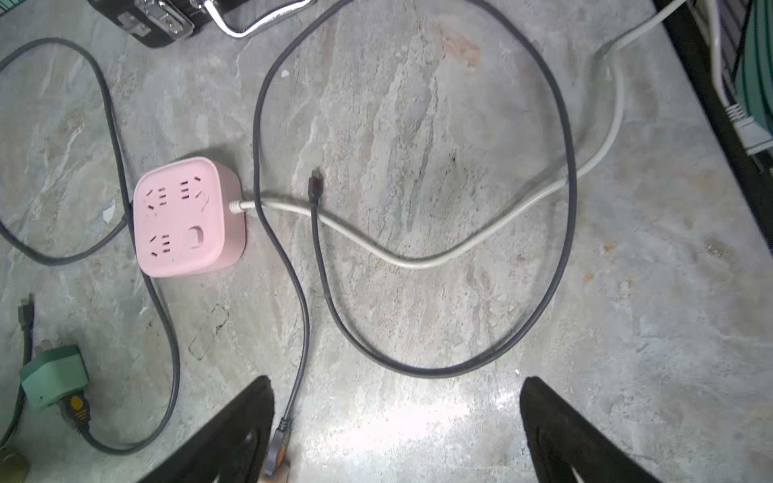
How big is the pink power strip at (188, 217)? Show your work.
Actual span: about 10.1 cm
Edges: (181, 160), (195, 273)
Span in pixels = sqrt((195 - 181)^2 + (273 - 160)^2) = 114 px
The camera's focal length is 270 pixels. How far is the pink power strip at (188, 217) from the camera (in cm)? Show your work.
Distance from the camera = focal length * actual span / span in pixels = 270 * 10.1 / 114 = 23.9 cm
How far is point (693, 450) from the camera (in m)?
0.194
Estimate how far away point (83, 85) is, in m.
0.330
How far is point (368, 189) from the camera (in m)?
0.254
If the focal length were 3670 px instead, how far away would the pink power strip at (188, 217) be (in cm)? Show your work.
Distance from the camera = focal length * actual span / span in pixels = 3670 * 10.1 / 114 = 325.1 cm
